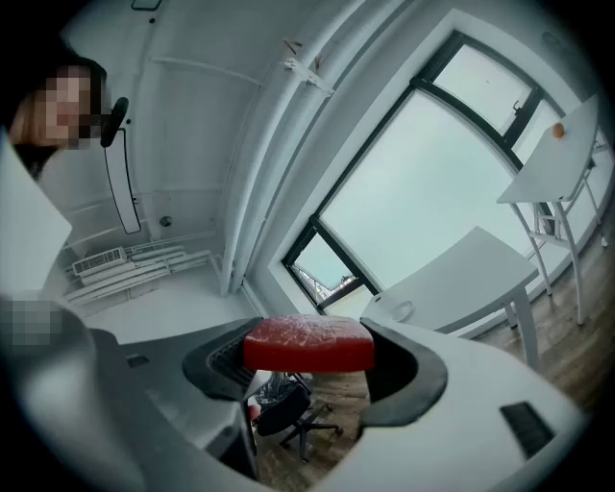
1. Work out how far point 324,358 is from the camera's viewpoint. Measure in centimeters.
Around 6.6 centimeters.
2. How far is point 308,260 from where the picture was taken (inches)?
Around 80.6 inches.
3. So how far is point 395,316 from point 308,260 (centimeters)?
My estimate is 153.0 centimeters.
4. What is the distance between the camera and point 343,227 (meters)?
About 1.480 meters.
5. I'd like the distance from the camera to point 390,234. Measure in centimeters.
It's roughly 119.3 centimeters from the lens.
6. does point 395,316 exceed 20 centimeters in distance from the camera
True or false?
true
